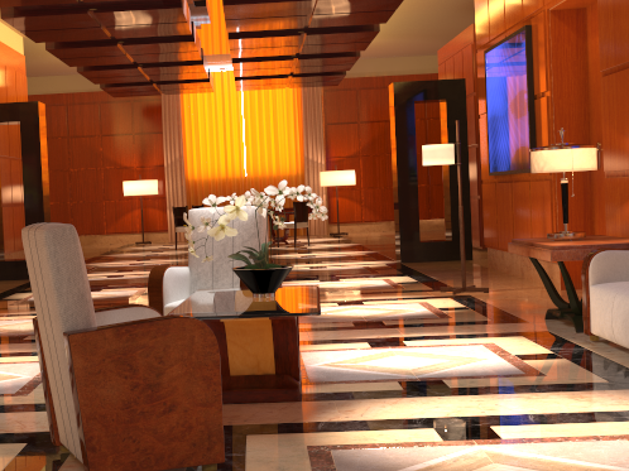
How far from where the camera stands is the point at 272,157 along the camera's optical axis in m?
27.0

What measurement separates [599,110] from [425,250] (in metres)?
5.42

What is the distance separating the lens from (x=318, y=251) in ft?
64.1

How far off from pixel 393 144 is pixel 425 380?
393 inches

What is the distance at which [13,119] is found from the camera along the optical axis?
1530 cm

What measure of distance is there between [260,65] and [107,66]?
104 inches

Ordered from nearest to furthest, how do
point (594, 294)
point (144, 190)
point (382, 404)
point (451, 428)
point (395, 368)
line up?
point (451, 428)
point (382, 404)
point (395, 368)
point (594, 294)
point (144, 190)

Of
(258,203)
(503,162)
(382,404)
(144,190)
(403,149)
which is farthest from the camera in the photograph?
(144,190)

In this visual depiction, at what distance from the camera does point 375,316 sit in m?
9.25

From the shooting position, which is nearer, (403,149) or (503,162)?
(503,162)

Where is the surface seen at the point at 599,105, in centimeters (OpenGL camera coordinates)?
(258, 119, -1054)

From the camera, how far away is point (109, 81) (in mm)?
20516

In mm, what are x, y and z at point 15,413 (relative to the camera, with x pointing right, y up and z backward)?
(-1490, -892, -5477)

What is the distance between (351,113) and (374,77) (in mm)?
1003

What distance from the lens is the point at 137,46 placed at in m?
16.0

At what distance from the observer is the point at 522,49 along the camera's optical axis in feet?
37.8

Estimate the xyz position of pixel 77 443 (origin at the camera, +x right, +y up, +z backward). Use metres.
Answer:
(-0.89, -0.79, -4.15)

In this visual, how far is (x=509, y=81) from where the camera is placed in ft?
39.8

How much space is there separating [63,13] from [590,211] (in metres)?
6.40

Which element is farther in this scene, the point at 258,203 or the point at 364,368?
the point at 364,368

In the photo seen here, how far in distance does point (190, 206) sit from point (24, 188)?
460 inches

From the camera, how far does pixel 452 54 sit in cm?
1935

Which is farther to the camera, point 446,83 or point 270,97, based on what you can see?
point 270,97
